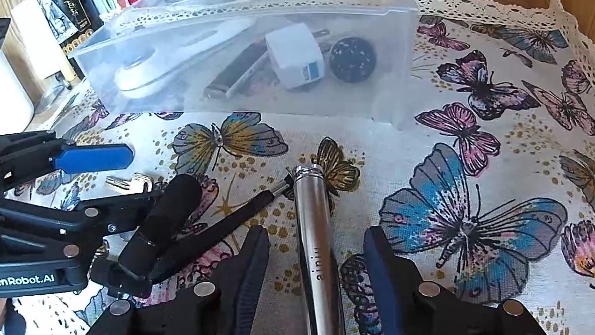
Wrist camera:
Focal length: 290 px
Can you estimate how far the black knob at (353, 59) is from the black cylinder fob at (162, 217)? (in centimeters) Format: JSON Answer: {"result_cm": 12.1}
Can you estimate how far the white charger cube at (296, 56) is from the silver metal tube at (319, 275)? (in centimeters) Format: JSON Answer: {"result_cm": 10.7}
Between the white charger cube and the black cylinder fob, which is further from where the shot was taken? Format: JSON Answer: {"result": "white charger cube"}
I'm curious how wide the black knob is. (in centimeters) Format: JSON Answer: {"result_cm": 2.5}
